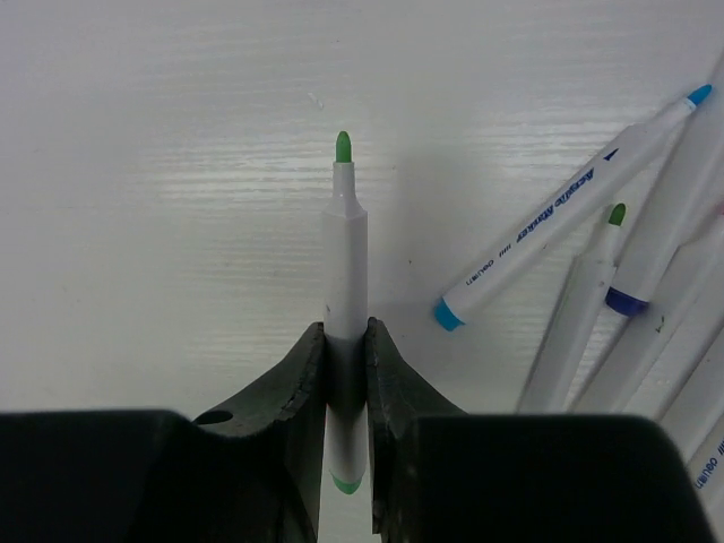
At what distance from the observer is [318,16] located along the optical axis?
157 mm

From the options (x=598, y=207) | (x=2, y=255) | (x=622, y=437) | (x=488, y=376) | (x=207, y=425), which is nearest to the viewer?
(x=622, y=437)

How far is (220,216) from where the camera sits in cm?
17.7

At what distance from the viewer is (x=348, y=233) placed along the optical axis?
0.116 metres

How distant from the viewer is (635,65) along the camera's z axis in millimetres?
144

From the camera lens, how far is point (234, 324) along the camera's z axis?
18.5 centimetres

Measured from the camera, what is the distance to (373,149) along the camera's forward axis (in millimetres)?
163

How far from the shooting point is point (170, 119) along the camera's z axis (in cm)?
17.3

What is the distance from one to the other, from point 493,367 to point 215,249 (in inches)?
4.68

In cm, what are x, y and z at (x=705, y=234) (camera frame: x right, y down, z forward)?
(11.3, -1.3, 14.6)

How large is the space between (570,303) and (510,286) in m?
0.021

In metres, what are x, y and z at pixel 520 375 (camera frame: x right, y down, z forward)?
(0.059, 0.038, 0.168)

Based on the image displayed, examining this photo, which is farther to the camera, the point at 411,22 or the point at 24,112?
the point at 24,112

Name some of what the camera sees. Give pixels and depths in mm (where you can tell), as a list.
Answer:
- green-tipped pen (345,261): 119 mm
- blue-ended pen (566,221): 153 mm
- corner pen (709,472)

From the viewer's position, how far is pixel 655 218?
14.8 cm

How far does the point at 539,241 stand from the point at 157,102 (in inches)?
6.03

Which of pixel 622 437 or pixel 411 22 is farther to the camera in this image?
pixel 411 22

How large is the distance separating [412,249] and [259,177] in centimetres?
6.5
